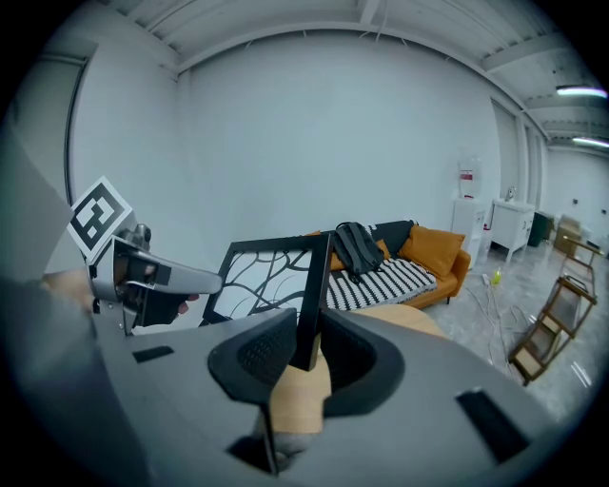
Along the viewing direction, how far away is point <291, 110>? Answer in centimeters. 95.1 centimeters
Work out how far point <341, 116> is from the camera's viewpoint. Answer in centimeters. 96.6 centimeters
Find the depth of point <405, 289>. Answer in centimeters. 79.0 centimeters
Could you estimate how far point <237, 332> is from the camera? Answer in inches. 2.5 inches
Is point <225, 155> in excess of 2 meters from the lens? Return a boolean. False
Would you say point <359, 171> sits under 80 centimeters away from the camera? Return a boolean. False
